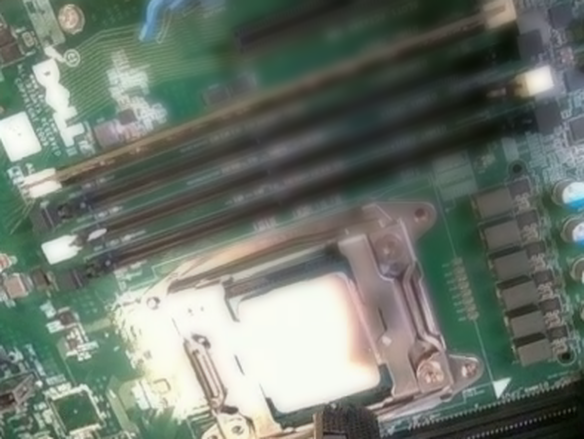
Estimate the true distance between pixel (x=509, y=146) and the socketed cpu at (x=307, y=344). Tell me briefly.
Approximately 90 mm.

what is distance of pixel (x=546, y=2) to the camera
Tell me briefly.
The depth is 173 mm.

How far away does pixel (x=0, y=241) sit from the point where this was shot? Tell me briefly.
Maybe 202 mm.

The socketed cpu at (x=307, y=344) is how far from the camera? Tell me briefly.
That's 192 mm.

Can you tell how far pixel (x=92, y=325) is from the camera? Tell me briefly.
I'd estimate 205 mm.

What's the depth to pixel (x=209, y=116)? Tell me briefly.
I'd estimate 157 mm.

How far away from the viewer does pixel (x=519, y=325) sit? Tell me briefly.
The camera is 185 mm from pixel (x=519, y=325).

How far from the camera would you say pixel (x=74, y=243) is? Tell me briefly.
Its depth is about 184 mm.

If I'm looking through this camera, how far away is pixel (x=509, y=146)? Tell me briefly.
182 mm, roughly.

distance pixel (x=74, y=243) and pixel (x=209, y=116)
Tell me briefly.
I'd say 64 mm.

